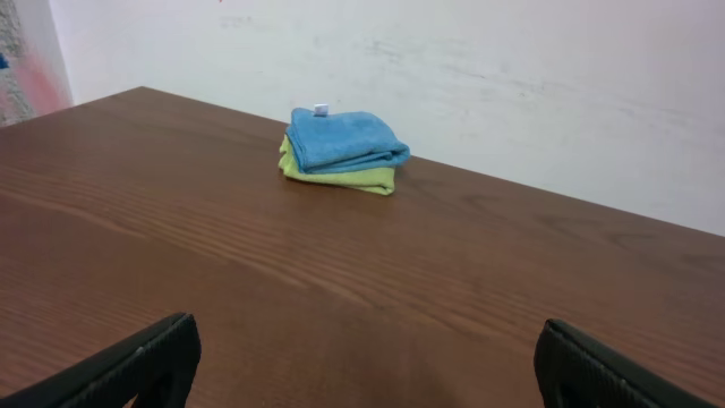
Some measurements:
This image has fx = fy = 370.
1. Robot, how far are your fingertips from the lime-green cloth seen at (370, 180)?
0.390 meters
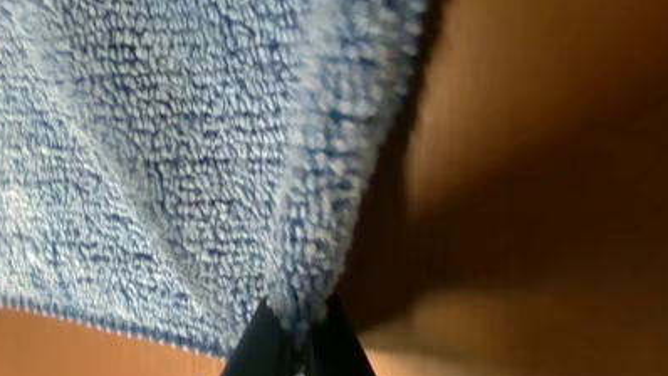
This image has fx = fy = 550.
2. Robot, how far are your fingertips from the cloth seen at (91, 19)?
0.066 meters
